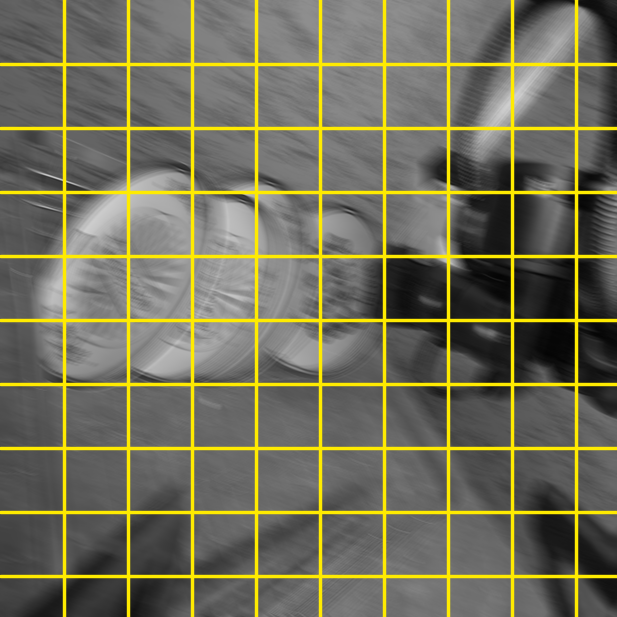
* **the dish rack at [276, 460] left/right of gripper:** Left
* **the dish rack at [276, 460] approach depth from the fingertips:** 20 cm
